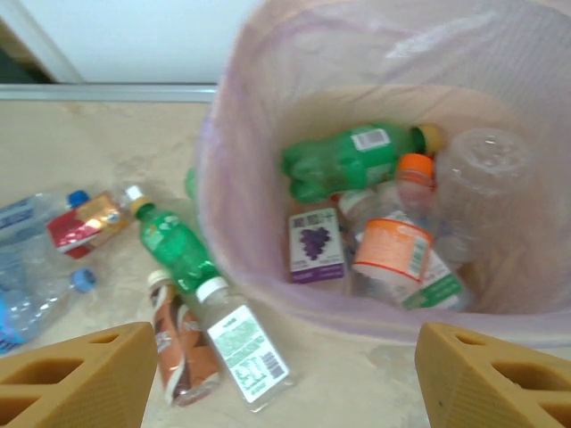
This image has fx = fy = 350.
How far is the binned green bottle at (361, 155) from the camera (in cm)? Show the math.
Real span ≈ 15.9 cm
Edges: (290, 177), (440, 133)
Span in the image = √((440 - 290)² + (177 - 133)²) = 156 px
Depth = focal length × real span / span in the image = 350 × 15.9 / 156 = 35.7 cm
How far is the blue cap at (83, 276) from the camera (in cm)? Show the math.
Real span ≈ 3.1 cm
Edges: (83, 268), (83, 292)
Span in the image = 292 - 268 = 24 px
Depth = focal length × real span / span in the image = 350 × 3.1 / 24 = 45.2 cm
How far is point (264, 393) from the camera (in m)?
0.372
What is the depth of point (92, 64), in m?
0.718
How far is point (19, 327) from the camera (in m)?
0.437
